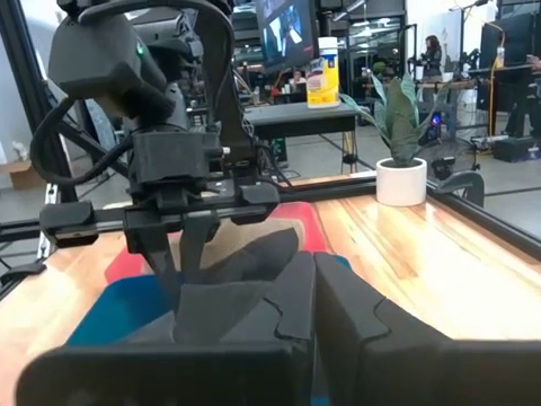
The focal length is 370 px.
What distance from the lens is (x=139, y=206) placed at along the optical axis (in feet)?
0.930

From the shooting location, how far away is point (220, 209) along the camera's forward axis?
31.0 centimetres

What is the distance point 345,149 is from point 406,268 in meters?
1.067

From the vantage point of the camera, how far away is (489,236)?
53.3 cm

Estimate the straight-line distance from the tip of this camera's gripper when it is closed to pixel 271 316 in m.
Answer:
0.045

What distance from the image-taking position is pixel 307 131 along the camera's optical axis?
1092mm

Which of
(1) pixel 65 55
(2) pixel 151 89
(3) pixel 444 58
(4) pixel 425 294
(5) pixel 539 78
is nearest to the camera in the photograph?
(1) pixel 65 55

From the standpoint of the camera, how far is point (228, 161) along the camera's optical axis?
72.1 cm

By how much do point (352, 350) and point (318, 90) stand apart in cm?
115.9

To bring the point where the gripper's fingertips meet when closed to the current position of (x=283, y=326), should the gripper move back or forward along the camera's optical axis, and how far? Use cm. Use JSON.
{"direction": "back", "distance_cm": 4.7}

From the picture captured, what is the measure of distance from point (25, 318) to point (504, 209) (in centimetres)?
302.0

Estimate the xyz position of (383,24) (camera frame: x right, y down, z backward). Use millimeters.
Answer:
(1370, -2153, -4341)

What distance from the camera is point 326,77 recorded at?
112.8 centimetres

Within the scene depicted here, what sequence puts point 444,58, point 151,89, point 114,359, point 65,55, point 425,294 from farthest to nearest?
point 444,58 > point 425,294 > point 151,89 > point 65,55 > point 114,359

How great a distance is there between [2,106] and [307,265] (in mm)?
5331

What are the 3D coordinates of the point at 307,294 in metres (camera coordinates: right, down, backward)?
(0.008, 0.019, -0.075)

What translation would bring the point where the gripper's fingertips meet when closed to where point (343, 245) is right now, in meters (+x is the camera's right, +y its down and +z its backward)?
(0.100, 0.047, -0.455)

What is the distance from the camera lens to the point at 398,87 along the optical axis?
59.4cm

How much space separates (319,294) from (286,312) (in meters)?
0.020

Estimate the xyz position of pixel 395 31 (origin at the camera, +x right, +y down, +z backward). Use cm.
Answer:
(151.0, -207.8, -435.0)

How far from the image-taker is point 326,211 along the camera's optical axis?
27.78 inches

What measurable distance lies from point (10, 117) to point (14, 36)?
4600 mm

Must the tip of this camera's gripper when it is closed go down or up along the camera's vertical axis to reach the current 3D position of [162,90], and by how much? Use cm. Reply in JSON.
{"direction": "up", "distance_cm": 10.7}

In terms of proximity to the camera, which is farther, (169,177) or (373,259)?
(373,259)

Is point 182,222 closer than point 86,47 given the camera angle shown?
No

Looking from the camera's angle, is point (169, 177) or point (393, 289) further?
point (393, 289)

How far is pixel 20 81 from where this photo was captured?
652mm
